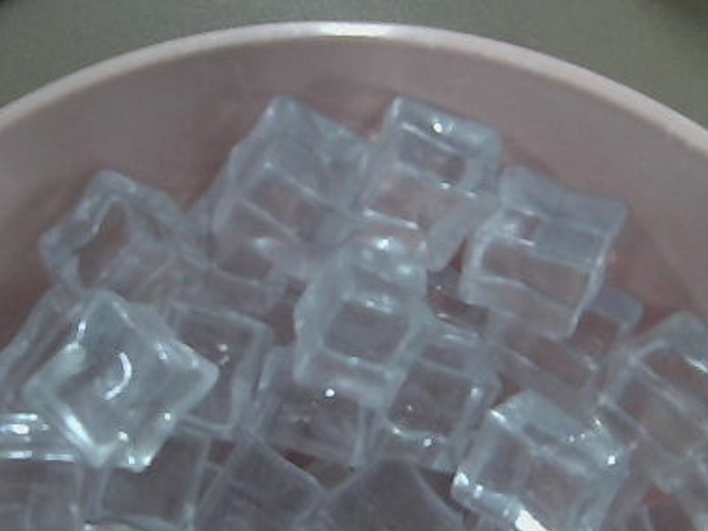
how about the surface at (271, 262), is it farther than 10 in from the camera No.
how about the surface at (212, 251), is it farther than 3.2 in from the camera Yes.
how about the surface at (423, 331), is it farther than 4.5 in from the camera Yes.
how about the surface at (185, 169), is it farther than 10 in from the camera No.
how about the surface at (307, 255), is it farther than 16 in from the camera No.
how about the surface at (241, 197), is it farther than 10 in from the camera No.
Tell me the distance between the surface at (423, 331) and the surface at (212, 251). (in inches) 1.7 in.
Looking at this photo, what's the depth of the surface at (305, 83) in inches? 6.0 in.
